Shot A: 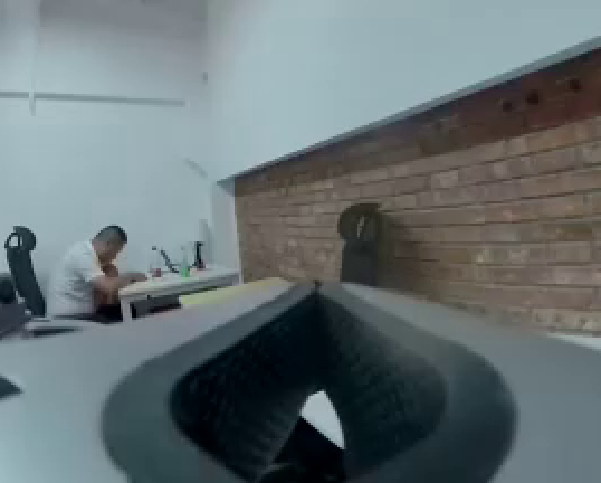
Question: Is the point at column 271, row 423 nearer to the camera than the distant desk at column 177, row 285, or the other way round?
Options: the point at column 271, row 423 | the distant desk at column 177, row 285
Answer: the point at column 271, row 423

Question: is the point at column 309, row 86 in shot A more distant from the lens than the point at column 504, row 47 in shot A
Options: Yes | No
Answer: Yes

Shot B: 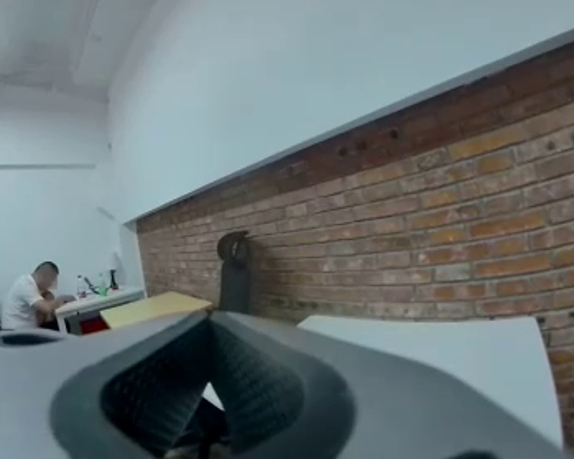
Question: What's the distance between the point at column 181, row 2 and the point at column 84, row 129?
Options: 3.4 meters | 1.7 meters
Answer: 1.7 meters

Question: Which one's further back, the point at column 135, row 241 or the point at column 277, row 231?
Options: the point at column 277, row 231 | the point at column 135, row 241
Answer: the point at column 135, row 241

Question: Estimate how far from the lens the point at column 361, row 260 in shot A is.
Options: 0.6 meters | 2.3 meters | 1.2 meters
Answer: 1.2 meters

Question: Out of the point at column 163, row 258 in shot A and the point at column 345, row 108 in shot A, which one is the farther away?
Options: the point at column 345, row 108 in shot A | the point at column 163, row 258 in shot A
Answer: the point at column 163, row 258 in shot A

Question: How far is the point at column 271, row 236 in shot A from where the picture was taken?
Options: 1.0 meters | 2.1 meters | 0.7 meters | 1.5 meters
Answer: 2.1 meters

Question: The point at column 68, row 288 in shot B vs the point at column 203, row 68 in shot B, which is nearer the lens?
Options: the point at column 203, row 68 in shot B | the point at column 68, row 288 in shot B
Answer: the point at column 203, row 68 in shot B

